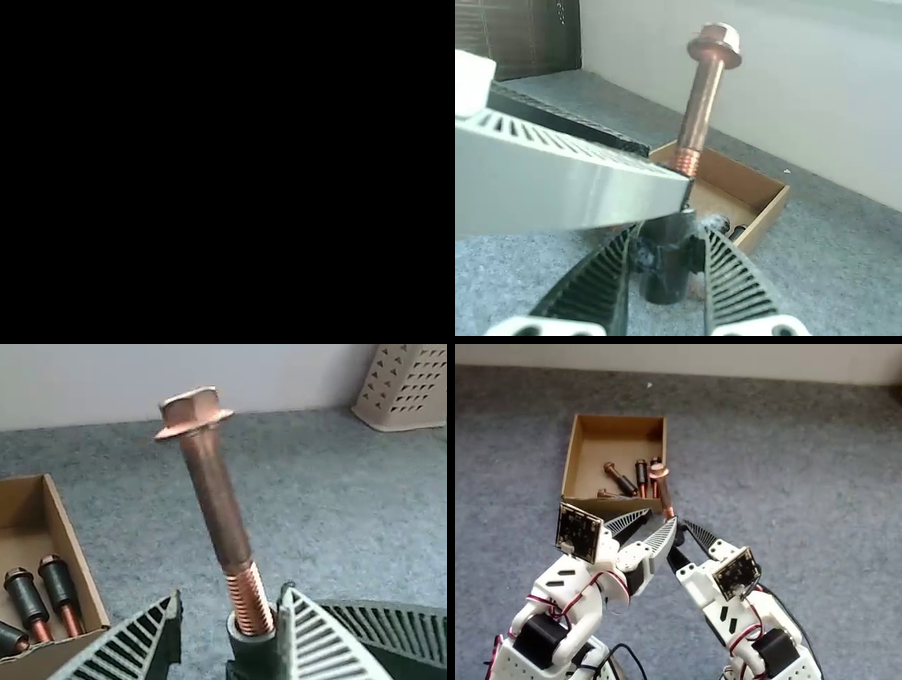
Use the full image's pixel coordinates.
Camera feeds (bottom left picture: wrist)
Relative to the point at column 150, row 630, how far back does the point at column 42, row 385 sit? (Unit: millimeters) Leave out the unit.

336

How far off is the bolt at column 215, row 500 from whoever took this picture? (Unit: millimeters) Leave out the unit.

116

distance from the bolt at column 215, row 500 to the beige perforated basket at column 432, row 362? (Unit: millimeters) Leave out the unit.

560

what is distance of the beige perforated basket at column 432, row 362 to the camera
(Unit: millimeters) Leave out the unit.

579

